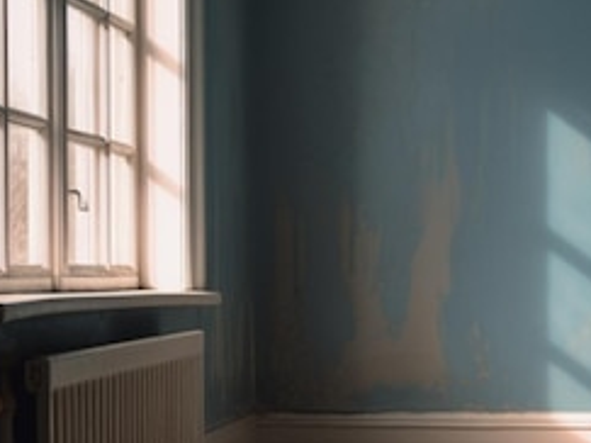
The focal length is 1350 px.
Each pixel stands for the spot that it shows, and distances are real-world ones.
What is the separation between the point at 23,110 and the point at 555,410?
2.68m

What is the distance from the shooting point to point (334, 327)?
18.0ft

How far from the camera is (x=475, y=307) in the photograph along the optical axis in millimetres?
5371

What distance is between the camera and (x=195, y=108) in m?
4.76

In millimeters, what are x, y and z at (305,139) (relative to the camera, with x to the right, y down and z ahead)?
(42, -329, 5525)

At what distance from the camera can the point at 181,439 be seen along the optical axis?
4.17m

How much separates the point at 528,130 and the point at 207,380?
1622 millimetres

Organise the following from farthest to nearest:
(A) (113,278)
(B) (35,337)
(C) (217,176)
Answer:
(C) (217,176) → (A) (113,278) → (B) (35,337)

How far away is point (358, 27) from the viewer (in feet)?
18.0

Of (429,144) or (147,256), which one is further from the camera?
(429,144)

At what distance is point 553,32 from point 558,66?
0.14 meters

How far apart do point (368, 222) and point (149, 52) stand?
4.12 feet

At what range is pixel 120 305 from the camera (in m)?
3.69

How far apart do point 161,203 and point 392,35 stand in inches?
54.2

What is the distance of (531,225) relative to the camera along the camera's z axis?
5.34 meters

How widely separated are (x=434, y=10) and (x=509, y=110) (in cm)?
50

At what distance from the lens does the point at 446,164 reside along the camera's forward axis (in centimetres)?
542

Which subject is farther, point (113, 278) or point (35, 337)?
point (113, 278)

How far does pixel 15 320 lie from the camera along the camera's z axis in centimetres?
311

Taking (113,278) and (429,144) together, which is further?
(429,144)

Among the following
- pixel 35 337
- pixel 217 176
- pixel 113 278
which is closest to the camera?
pixel 35 337

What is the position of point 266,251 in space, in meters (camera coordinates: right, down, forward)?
(-0.12, 0.12, 5.52)

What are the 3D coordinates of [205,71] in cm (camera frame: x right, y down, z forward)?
(-32, -54, 494)
